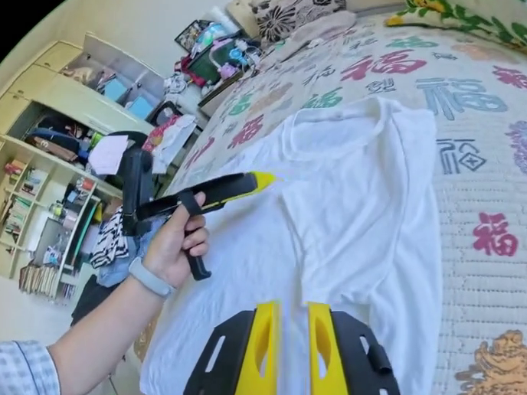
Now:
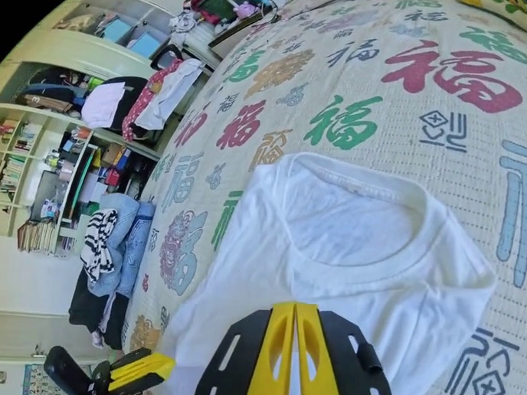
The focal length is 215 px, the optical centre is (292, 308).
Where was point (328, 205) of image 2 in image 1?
[321, 133]
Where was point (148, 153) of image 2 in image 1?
hidden
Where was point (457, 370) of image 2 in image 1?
[442, 160]
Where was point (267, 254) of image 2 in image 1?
[283, 171]
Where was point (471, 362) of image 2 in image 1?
[448, 154]
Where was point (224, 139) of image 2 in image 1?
[233, 143]
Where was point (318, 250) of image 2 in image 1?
[320, 151]
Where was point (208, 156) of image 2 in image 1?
[220, 157]
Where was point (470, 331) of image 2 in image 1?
[435, 143]
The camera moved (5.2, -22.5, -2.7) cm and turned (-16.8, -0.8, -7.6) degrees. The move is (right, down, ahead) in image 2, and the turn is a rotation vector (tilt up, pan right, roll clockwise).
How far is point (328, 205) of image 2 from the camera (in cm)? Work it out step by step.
Same point in image 1: (321, 133)
Lens distortion: too large to triangulate
Depth by eye ~ 20.7 cm
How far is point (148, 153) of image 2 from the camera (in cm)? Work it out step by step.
Same point in image 1: hidden, so can't triangulate
Depth by eye ~ 139.6 cm
